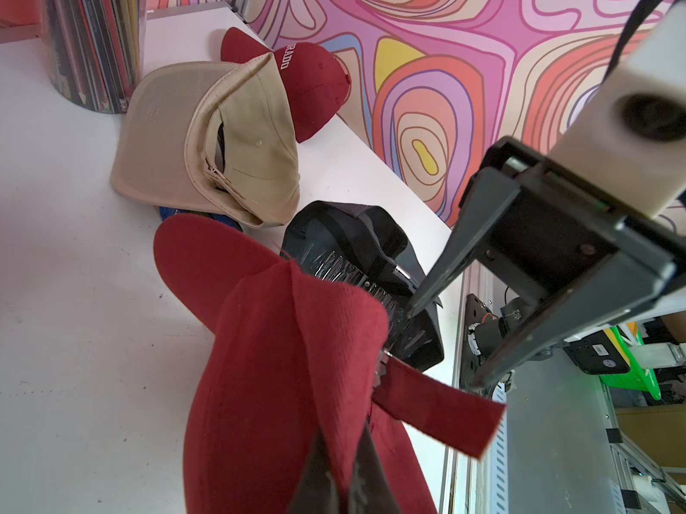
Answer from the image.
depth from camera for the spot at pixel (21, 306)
About 9.0 inches.
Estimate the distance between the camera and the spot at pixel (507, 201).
About 5.7 inches.
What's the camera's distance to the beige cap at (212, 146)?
About 13.0 inches.
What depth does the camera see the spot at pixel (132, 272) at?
About 11.1 inches.
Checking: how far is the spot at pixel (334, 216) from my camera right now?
About 13.6 inches.
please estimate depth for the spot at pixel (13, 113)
About 11.1 inches.
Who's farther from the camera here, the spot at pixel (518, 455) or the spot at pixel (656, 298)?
The spot at pixel (518, 455).
